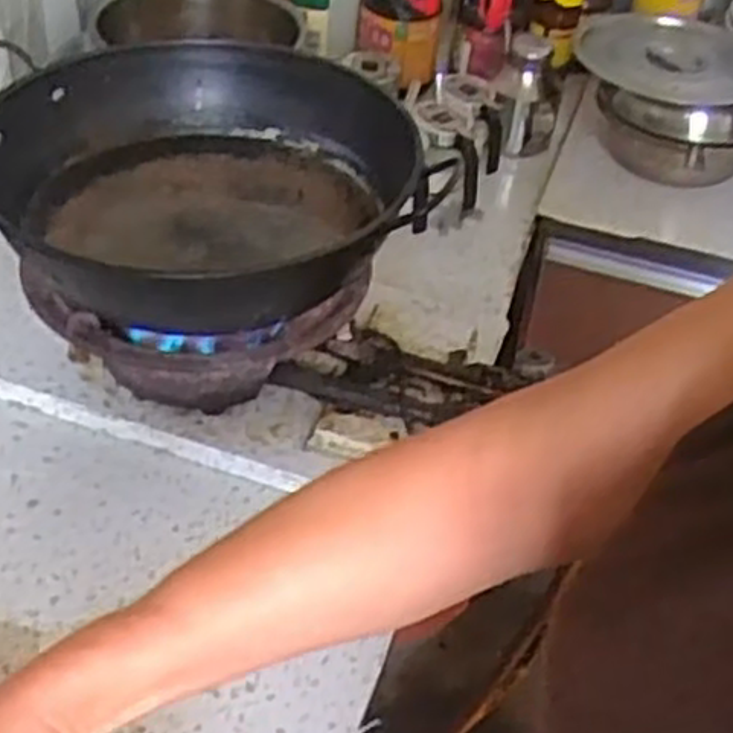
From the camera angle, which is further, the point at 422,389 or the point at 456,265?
the point at 456,265

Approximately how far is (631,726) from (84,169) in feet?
2.577

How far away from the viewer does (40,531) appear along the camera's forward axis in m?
0.871

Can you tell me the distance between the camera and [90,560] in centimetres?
85.1

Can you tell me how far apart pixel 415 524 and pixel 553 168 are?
36.86 inches

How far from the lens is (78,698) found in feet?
1.465

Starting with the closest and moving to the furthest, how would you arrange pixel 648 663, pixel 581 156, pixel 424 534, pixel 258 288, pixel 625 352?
pixel 648 663 → pixel 625 352 → pixel 424 534 → pixel 258 288 → pixel 581 156

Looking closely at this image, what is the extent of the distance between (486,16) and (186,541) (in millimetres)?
848

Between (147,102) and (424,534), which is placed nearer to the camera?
(424,534)

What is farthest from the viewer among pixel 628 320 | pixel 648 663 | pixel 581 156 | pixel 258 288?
pixel 628 320

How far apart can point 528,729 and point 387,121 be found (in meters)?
0.948

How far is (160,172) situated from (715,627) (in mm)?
792

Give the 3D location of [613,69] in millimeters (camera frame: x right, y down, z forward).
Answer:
(293, -353, 1219)

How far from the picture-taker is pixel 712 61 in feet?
3.999

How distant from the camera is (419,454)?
0.479 m

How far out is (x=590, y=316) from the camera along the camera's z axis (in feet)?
4.955

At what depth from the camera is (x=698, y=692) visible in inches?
11.21

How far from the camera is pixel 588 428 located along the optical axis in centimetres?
41.9

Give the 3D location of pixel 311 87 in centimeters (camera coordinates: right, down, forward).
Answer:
(-4.9, -25.0, 93.8)

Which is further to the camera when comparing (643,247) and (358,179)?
(643,247)

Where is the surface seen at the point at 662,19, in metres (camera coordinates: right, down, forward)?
(0.374, -0.440, 1.296)

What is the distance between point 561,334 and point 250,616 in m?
1.113

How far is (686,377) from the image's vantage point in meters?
0.379
